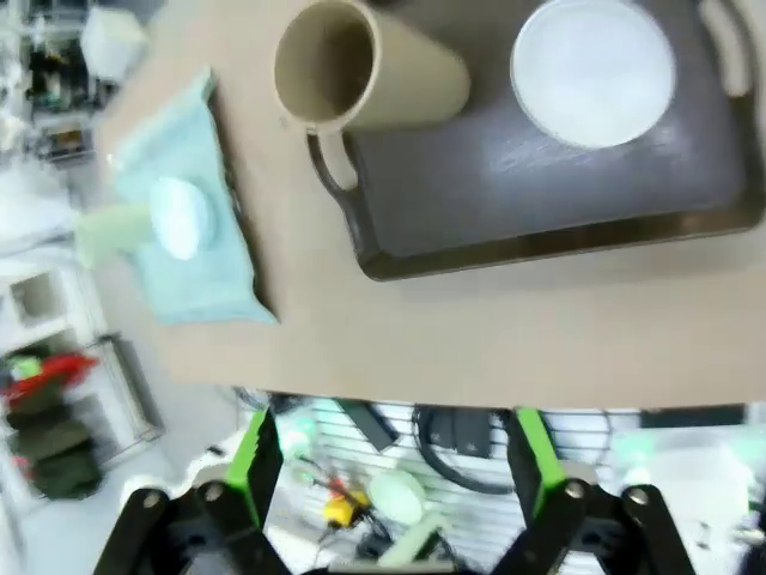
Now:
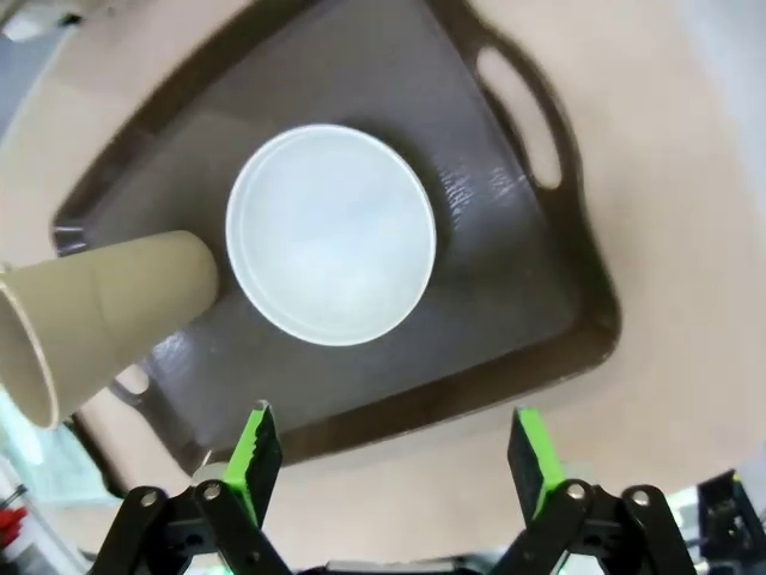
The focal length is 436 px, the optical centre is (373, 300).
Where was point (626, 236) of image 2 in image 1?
out of view
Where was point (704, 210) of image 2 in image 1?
out of view
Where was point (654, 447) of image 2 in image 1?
out of view
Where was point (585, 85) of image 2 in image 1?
out of view
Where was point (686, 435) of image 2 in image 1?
out of view
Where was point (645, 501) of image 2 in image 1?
on the gripper
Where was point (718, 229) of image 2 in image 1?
out of view
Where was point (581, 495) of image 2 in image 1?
on the gripper
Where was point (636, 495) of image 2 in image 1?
on the gripper
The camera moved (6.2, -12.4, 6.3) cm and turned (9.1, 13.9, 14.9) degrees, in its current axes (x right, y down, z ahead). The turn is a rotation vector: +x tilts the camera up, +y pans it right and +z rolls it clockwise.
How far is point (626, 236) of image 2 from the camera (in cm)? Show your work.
Same point in image 1: out of view, so can't triangulate
Estimated depth ≈ 21.7 cm
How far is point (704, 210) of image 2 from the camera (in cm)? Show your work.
Same point in image 1: out of view, so can't triangulate
Estimated depth ≈ 19.4 cm
